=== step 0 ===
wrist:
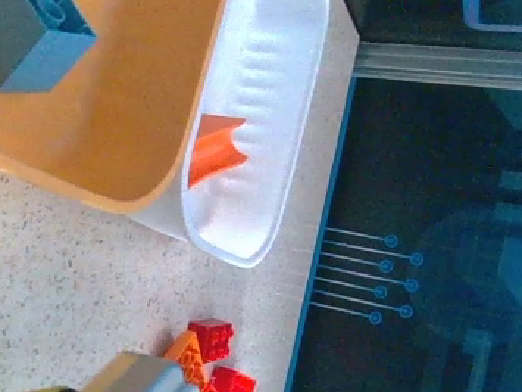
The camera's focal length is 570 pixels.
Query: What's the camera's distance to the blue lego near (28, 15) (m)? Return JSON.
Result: {"estimate_m": 0.231}
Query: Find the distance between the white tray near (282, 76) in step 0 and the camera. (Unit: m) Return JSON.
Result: {"estimate_m": 0.467}
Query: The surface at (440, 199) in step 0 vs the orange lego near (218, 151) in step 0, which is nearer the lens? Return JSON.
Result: {"estimate": "orange lego near (218, 151) in step 0"}
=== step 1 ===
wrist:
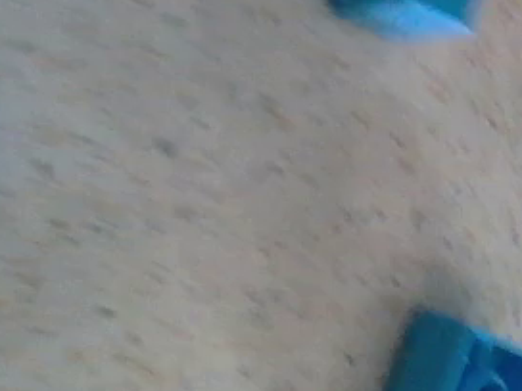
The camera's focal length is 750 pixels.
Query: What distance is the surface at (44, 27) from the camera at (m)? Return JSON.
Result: {"estimate_m": 0.157}
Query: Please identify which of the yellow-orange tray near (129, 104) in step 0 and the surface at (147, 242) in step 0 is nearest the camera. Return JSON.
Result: {"estimate": "yellow-orange tray near (129, 104) in step 0"}
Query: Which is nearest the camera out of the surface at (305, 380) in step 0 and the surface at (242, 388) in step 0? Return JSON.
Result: {"estimate": "surface at (242, 388) in step 0"}
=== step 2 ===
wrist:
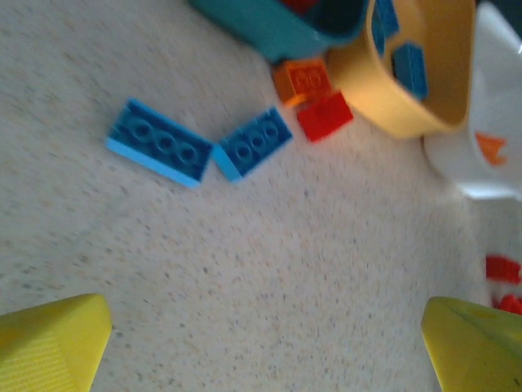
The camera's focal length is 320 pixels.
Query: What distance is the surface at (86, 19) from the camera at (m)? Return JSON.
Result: {"estimate_m": 0.215}
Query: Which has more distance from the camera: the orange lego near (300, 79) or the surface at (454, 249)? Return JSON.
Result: {"estimate": "surface at (454, 249)"}
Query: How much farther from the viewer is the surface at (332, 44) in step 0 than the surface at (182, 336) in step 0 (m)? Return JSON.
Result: {"estimate_m": 0.279}
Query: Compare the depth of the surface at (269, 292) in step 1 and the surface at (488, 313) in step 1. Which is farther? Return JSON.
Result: {"estimate": "surface at (488, 313) in step 1"}
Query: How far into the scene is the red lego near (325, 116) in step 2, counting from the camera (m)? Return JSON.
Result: {"estimate_m": 0.286}
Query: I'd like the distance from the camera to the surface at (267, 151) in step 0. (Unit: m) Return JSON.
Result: {"estimate_m": 0.455}
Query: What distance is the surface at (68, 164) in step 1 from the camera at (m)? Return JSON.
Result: {"estimate_m": 0.163}
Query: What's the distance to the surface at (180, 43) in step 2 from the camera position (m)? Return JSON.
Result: {"estimate_m": 0.249}
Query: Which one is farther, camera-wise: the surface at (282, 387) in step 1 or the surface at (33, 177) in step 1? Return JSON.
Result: {"estimate": "surface at (282, 387) in step 1"}
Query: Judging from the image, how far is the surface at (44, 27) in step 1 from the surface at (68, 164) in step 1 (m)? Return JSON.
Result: {"estimate_m": 0.030}
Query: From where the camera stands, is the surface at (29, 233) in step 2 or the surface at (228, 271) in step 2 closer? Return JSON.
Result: {"estimate": "surface at (29, 233) in step 2"}
